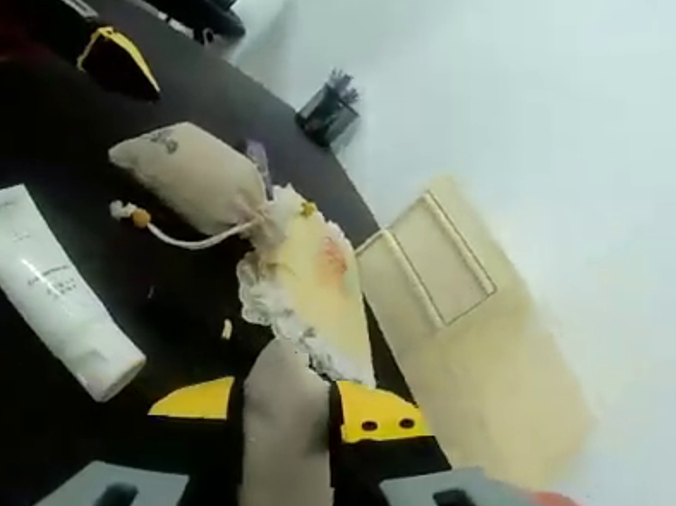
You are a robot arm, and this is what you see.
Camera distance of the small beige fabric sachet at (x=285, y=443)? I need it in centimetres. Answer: 10.0 centimeters
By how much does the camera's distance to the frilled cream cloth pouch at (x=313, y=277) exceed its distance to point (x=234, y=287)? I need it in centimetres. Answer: 5.2 centimeters
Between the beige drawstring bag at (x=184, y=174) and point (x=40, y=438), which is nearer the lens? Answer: point (x=40, y=438)
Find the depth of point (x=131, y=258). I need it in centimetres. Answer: 17.5 centimeters
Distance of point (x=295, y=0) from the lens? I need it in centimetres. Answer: 96.8 centimeters
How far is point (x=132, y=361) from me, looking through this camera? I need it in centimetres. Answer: 11.6 centimeters
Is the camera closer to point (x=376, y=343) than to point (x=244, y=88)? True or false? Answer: true
